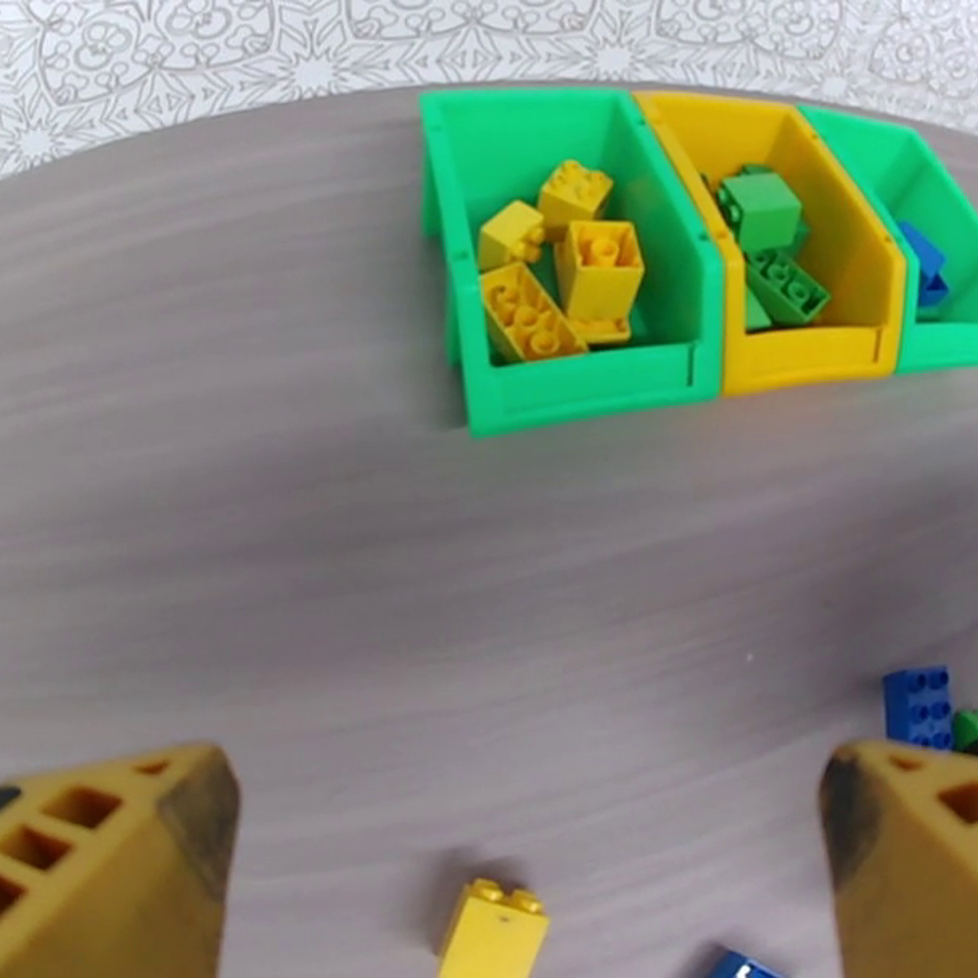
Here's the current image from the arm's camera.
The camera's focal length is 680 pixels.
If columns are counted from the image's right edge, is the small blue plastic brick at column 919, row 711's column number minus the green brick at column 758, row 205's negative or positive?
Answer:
negative
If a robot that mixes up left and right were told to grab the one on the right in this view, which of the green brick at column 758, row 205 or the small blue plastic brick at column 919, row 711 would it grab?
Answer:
the green brick
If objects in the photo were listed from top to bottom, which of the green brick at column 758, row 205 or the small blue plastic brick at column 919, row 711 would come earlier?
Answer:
the green brick
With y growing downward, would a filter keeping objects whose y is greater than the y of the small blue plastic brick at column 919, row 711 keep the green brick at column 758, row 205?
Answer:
no
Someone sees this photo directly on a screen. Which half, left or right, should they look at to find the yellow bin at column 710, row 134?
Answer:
right
